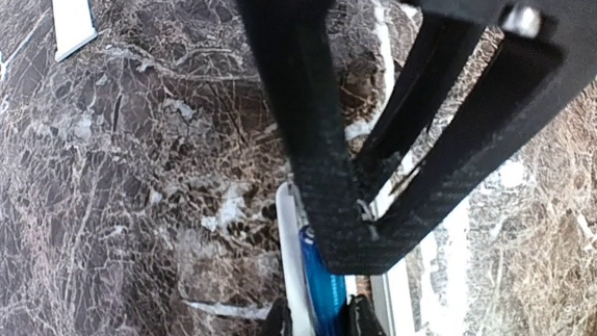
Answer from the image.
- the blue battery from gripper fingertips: 1.1 cm
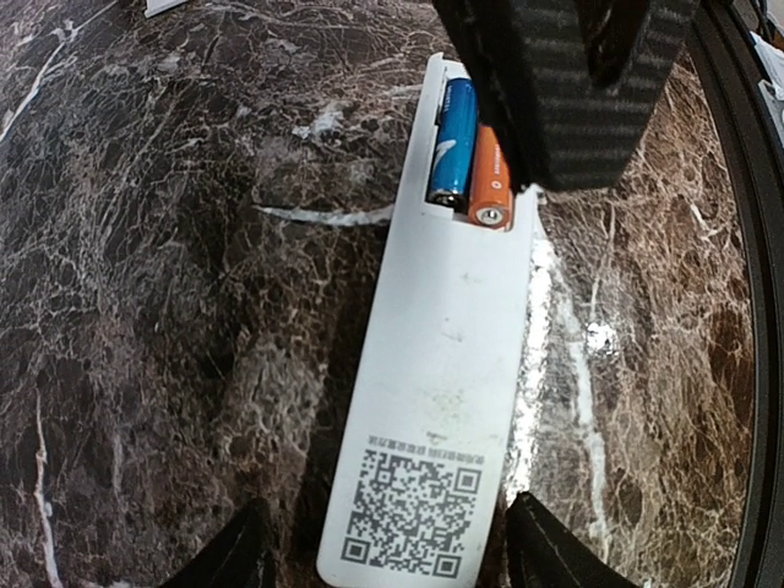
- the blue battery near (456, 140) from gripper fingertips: 9.8 cm
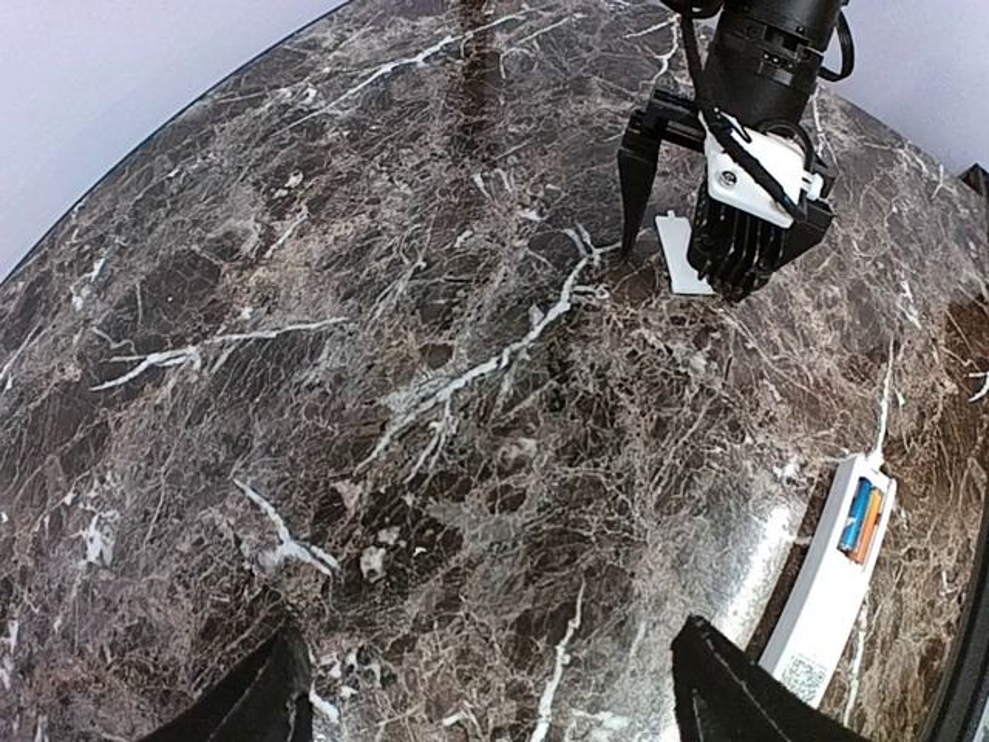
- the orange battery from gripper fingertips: 24.9 cm
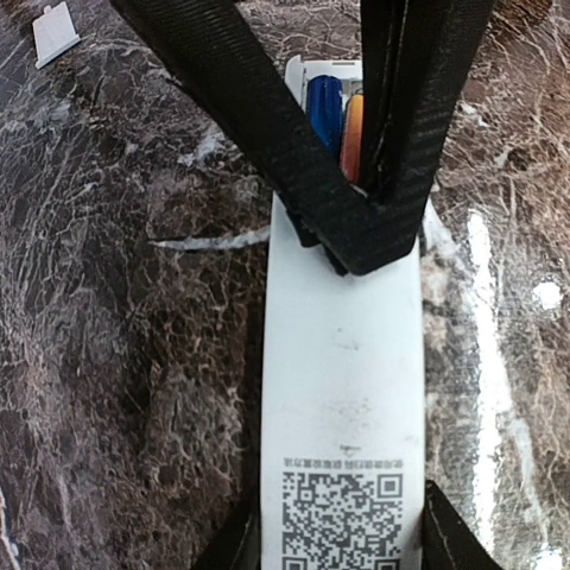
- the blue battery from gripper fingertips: 11.1 cm
